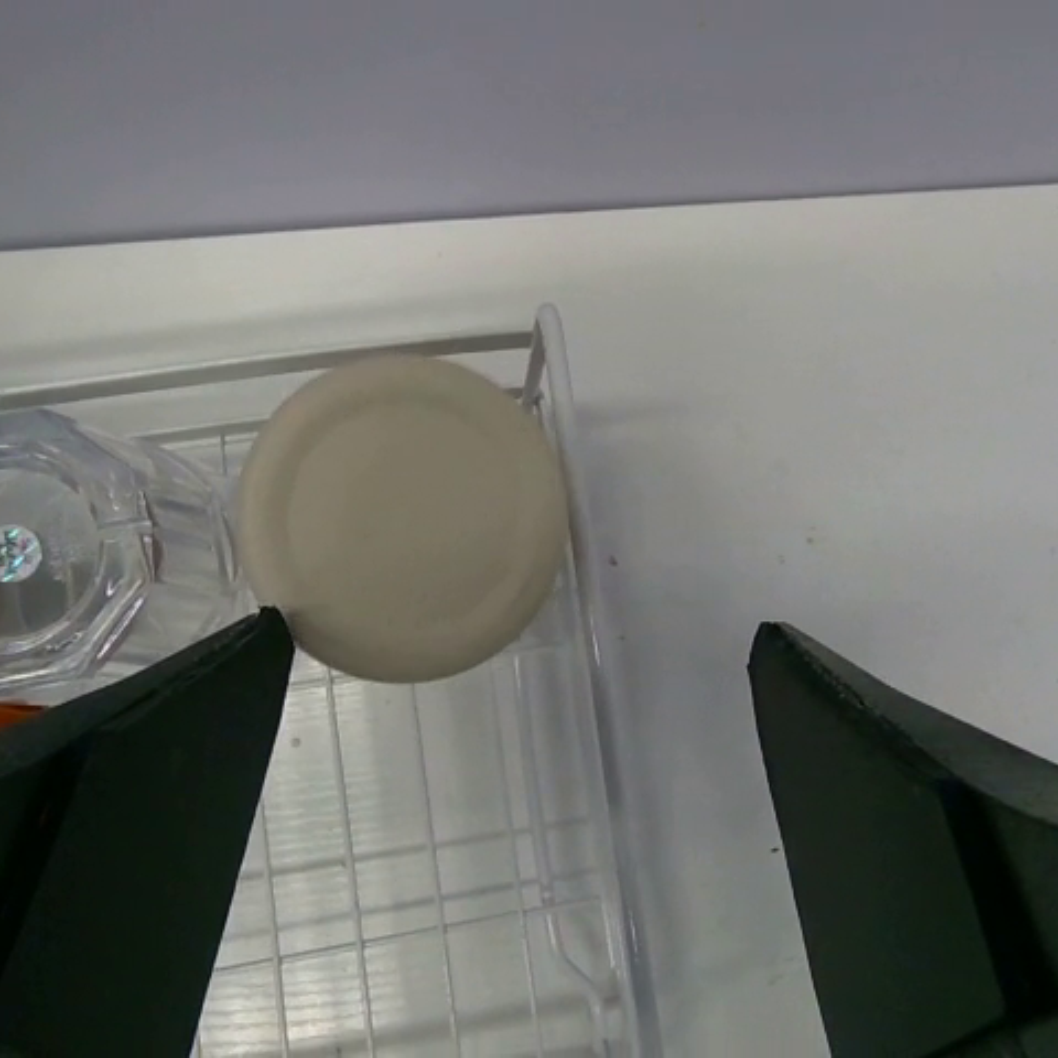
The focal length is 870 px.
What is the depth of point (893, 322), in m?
0.36
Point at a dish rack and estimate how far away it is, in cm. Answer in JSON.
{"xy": [589, 662], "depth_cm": 33.5}
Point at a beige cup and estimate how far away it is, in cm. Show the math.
Location: (402, 519)
Edge pixels: (236, 519), (567, 519)
Span in the image = 567 - 236 = 331 px
Actual span ~ 6.1 cm
Distance from the camera = focal length * actual span / span in the image = 870 * 6.1 / 331 = 16.0 cm
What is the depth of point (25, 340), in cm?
33.0
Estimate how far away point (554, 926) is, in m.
0.32
